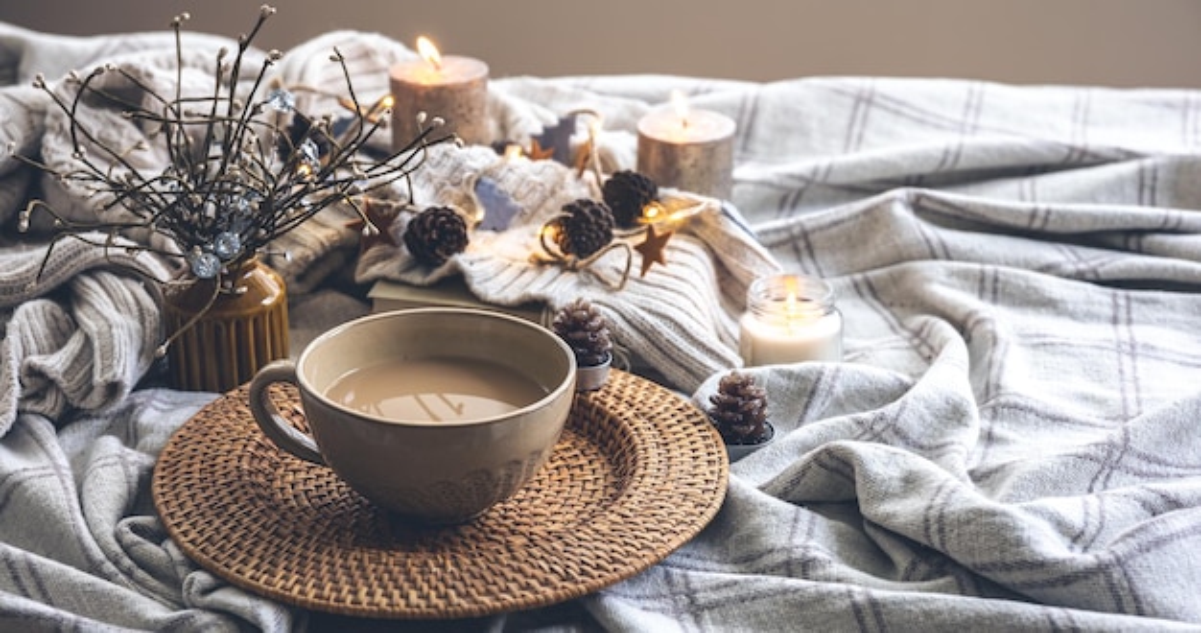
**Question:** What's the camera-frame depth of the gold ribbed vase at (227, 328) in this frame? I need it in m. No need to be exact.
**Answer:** ~1.5 meters

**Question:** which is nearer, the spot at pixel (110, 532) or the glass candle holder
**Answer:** The spot at pixel (110, 532)

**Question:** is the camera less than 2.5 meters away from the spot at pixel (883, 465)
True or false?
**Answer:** True

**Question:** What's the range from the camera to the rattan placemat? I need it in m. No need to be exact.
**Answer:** ~1.2 meters

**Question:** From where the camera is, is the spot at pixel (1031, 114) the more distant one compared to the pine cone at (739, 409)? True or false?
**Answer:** True

